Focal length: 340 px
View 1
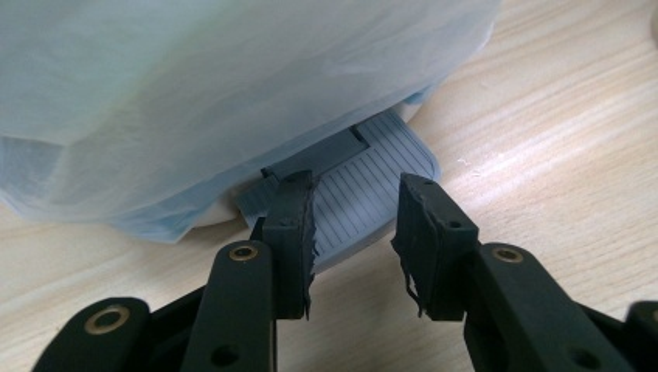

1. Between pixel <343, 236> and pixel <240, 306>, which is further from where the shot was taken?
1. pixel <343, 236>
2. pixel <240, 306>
1.
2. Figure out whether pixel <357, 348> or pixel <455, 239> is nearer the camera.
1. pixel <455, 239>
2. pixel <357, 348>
1.
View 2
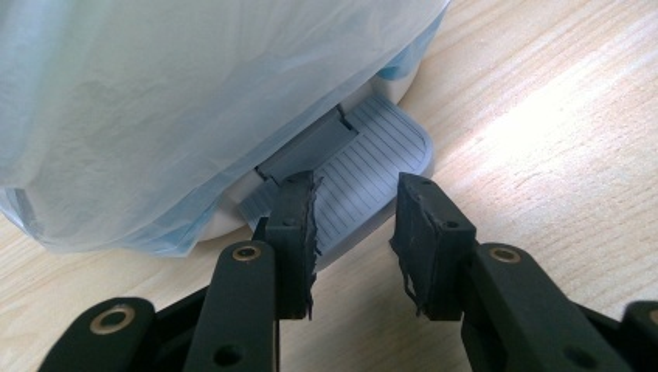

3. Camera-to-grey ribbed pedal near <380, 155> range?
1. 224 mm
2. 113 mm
2.
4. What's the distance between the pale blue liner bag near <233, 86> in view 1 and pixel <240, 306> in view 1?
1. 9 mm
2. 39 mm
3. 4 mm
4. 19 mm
2.
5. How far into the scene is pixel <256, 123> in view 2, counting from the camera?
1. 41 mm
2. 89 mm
2.
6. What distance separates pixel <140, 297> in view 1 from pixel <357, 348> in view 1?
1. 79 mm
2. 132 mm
1.
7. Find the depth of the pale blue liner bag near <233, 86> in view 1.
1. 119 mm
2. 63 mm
2.
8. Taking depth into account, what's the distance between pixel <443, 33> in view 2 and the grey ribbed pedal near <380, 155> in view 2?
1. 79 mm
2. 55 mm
1.
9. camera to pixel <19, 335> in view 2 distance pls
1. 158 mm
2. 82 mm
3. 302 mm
1.
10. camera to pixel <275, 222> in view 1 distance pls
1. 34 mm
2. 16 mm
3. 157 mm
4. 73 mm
4.
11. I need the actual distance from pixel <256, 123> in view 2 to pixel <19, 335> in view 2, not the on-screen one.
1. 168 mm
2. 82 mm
1.
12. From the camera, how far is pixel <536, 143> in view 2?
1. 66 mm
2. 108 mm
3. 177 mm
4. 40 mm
2.
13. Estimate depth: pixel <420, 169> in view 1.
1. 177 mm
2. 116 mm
2.
